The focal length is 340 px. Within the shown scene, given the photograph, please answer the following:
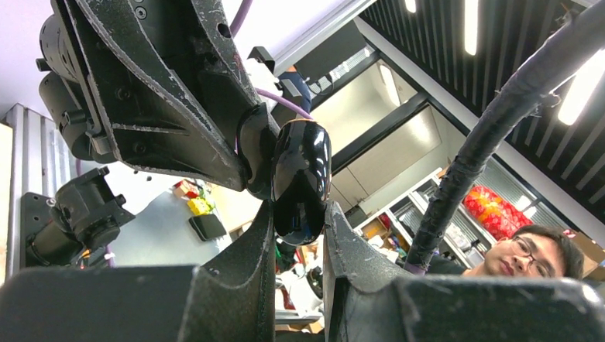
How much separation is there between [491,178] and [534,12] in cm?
193.8

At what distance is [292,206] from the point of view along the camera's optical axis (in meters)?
0.125

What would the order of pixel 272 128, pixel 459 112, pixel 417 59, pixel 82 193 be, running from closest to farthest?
pixel 272 128, pixel 82 193, pixel 459 112, pixel 417 59

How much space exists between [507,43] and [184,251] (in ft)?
10.570

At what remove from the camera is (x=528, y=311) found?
0.032m

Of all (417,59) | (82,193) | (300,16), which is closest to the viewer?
(82,193)

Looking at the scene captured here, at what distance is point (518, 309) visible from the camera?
0.104 ft

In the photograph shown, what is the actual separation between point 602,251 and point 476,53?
7.019ft

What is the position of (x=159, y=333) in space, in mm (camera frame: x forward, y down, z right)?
(35, 17, -15)

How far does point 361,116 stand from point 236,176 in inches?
182.34

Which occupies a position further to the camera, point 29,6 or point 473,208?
point 473,208

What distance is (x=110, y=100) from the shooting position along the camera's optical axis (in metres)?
0.166

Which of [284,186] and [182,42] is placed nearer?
[284,186]

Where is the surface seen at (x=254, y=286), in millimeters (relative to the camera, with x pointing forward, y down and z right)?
(75, 26, -11)

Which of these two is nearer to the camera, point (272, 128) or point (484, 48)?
point (272, 128)

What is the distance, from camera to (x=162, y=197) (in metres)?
0.839

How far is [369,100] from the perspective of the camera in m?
4.708

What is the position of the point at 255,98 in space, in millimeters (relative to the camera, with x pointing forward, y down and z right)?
(169, -37, -24)

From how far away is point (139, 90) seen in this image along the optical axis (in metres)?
0.172

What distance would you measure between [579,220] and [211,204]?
3.875 m

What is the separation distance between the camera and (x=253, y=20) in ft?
2.298

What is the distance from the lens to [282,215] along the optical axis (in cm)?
12.8

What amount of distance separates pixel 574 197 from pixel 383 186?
1.992m
